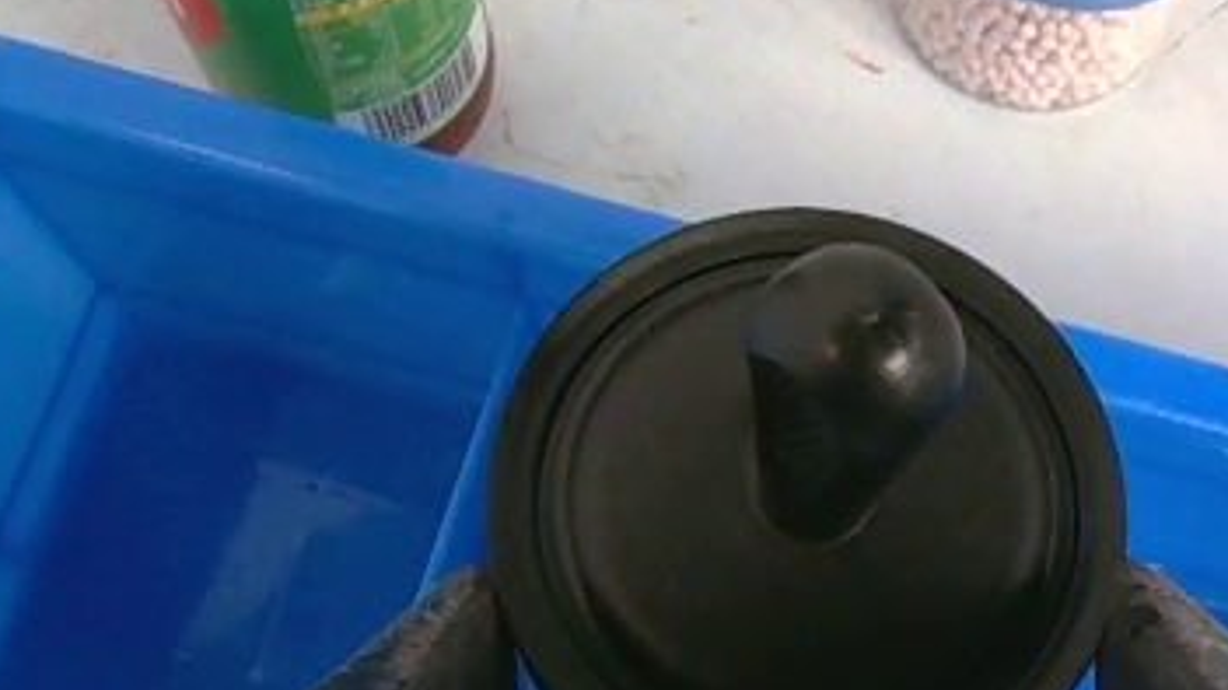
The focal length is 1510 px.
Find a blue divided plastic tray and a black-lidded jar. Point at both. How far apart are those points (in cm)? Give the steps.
Blue divided plastic tray: pixel (54, 478), depth ≈ 25.8 cm
Black-lidded jar: pixel (806, 467), depth ≈ 11.5 cm
Difference across the image ≈ 13.2 cm
Depth difference = 25.8 − 11.5 = 14.3 cm
Straight-line distance = √(difference across the image² + depth difference²) = √(13.2² + 14.3²) = 19.5 cm
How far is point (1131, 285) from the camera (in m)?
0.304
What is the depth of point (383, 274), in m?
0.222
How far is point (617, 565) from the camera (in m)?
0.133
